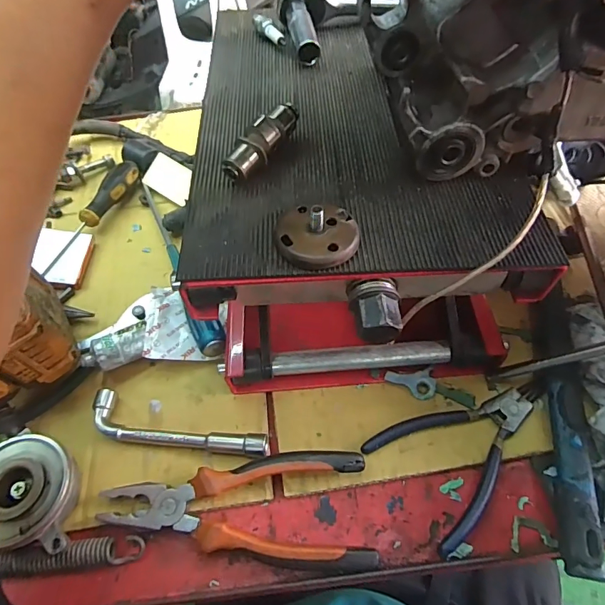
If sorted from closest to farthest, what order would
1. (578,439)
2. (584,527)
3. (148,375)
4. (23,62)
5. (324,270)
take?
(23,62)
(324,270)
(584,527)
(578,439)
(148,375)

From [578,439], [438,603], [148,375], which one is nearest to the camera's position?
[578,439]

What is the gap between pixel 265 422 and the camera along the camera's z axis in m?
0.362

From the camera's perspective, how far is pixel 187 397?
0.374 m

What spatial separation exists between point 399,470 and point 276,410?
11.0 centimetres

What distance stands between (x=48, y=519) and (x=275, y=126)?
12.50 inches

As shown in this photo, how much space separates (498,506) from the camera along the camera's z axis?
12.52 inches

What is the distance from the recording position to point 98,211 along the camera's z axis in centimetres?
48.7

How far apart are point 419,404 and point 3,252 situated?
1.004 ft

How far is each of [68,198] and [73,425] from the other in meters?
0.296

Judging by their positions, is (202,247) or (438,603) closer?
(202,247)

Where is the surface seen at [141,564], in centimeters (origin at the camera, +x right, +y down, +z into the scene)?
(-11.7, 19.1, 31.0)

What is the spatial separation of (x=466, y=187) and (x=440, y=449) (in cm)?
20.0

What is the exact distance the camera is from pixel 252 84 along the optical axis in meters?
0.359

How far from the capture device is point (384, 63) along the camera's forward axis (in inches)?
13.64

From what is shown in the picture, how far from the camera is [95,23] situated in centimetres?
17.0

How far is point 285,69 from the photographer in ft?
1.223

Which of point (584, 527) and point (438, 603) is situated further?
point (438, 603)

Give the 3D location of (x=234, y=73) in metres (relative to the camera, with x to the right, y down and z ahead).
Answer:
(-0.059, -0.200, 0.371)

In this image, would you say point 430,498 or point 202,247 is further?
point 430,498

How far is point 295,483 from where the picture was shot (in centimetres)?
33.1

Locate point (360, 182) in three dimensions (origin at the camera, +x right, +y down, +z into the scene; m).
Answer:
(0.039, -0.082, 0.289)

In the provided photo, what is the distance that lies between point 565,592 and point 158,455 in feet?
3.130
